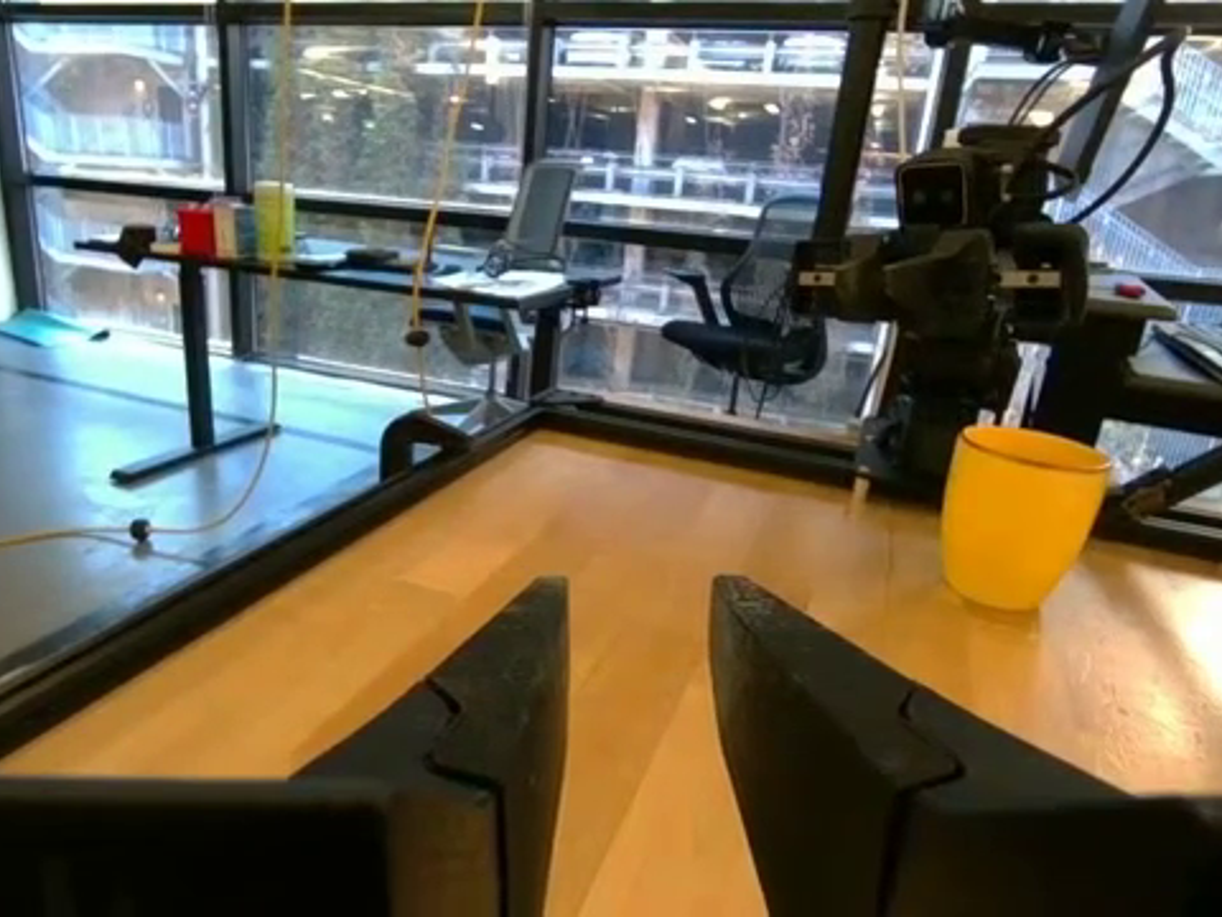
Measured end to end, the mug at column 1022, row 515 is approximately 13 cm.
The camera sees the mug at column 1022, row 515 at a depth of 50 cm.
